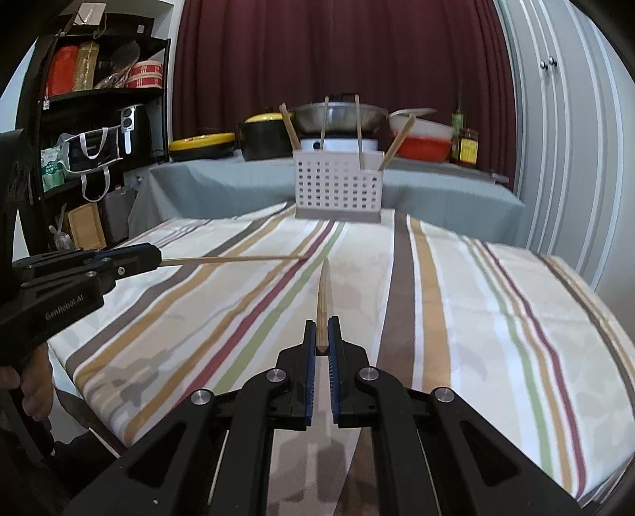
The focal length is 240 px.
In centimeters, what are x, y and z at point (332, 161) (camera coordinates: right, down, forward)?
(2.1, -20.8, 44.5)

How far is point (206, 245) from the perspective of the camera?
15.85 inches

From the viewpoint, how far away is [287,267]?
1.068 feet

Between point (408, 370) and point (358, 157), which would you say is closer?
point (408, 370)

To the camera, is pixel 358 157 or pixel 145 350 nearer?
pixel 145 350

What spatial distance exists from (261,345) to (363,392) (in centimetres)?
14.6

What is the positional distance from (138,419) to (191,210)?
798mm

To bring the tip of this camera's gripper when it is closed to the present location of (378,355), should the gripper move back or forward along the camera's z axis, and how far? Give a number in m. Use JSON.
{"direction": "forward", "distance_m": 0.058}

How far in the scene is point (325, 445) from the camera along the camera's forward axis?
4.79 inches

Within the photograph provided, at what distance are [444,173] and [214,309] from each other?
2.128ft

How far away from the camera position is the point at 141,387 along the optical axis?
142mm

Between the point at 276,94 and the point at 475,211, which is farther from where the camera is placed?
the point at 276,94

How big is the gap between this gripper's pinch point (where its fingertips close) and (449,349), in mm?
130

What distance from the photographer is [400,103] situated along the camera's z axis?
2.840 feet

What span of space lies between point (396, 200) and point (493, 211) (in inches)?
10.43

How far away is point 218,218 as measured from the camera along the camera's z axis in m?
0.735

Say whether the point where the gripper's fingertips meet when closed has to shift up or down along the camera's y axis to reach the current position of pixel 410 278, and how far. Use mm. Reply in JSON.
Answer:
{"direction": "up", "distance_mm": 23}

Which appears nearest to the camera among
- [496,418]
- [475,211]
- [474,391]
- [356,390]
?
[356,390]

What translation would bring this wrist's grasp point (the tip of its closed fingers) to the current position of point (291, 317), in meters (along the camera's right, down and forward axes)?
(-0.031, 0.012, 0.104)

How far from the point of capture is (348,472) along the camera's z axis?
0.339ft

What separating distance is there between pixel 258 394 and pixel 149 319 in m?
0.234

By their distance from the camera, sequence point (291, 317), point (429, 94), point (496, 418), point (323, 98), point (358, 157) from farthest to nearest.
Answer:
point (323, 98) → point (429, 94) → point (358, 157) → point (291, 317) → point (496, 418)

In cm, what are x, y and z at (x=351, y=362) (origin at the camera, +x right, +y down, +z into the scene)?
(1.1, 3.5, 8.5)

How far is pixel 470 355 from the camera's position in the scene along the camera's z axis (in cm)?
17.6

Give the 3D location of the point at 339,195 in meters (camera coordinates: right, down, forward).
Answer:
(0.036, -0.145, 0.475)

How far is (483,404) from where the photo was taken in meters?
0.131

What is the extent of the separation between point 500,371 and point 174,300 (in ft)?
1.146
